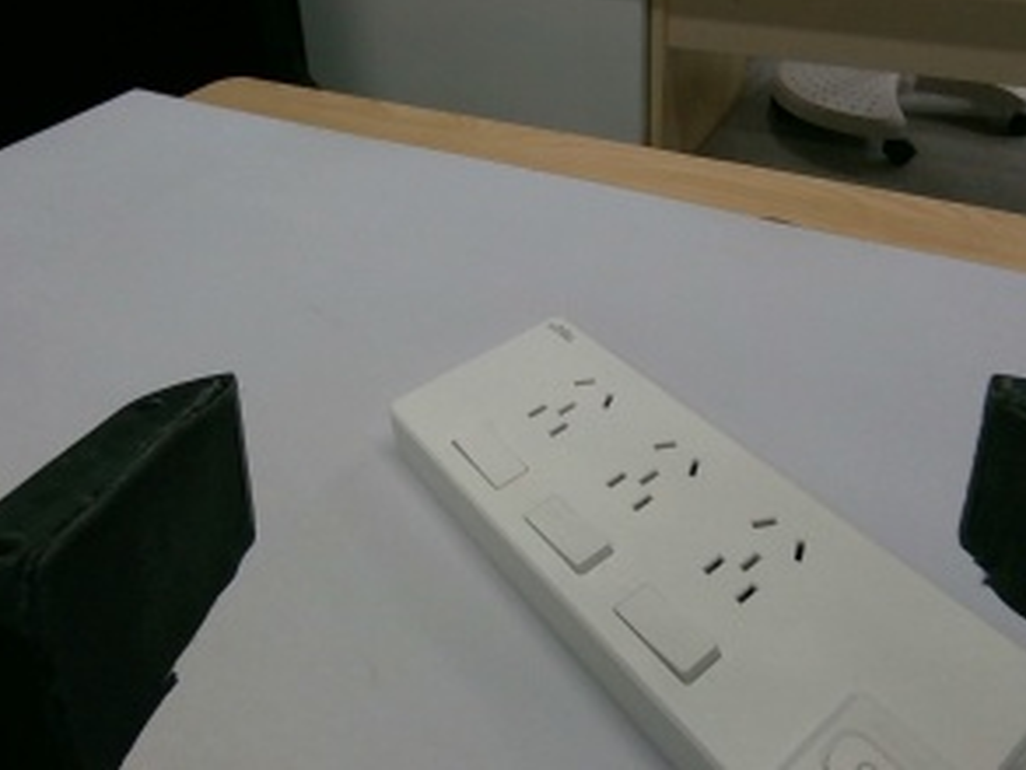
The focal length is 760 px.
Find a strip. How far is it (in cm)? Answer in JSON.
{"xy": [670, 544], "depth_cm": 23.5}
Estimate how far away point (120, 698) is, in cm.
6.6
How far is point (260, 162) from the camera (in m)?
0.527
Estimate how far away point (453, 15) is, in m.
1.616
